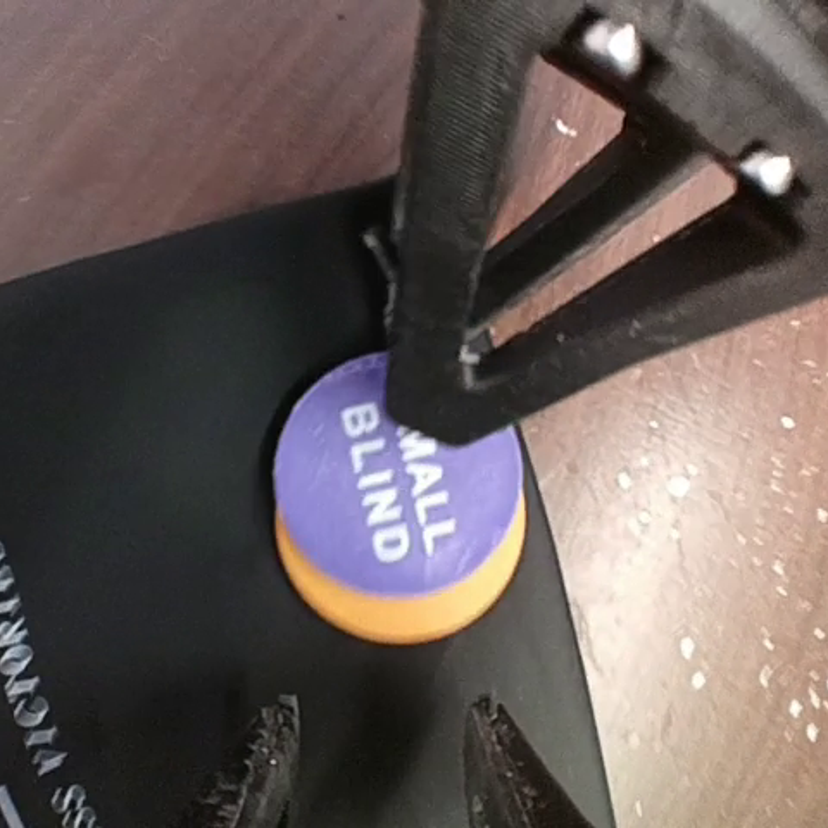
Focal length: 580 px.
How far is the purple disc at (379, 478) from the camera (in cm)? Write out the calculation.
Actual size ≈ 4.6 cm
Opposite edges: (286, 424), (496, 547)
Size in the image = sqrt((496 - 286)^2 + (547 - 424)^2) = 243 px
Distance from the camera = focal length * actual size / size in the image = 580 * 4.6 / 243 = 11.0 cm
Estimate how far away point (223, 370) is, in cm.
11.6
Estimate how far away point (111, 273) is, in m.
0.118
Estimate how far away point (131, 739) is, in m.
0.102
